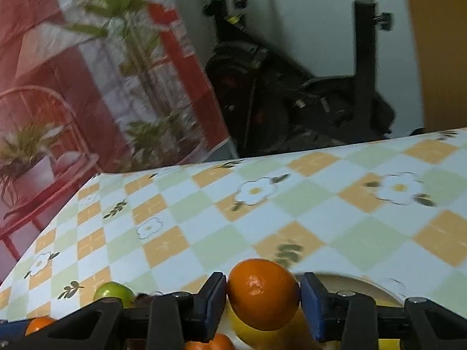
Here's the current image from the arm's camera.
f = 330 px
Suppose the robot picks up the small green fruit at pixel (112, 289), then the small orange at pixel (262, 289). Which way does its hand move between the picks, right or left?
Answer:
Right.
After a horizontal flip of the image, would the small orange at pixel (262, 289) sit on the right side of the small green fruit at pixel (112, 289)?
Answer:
No.
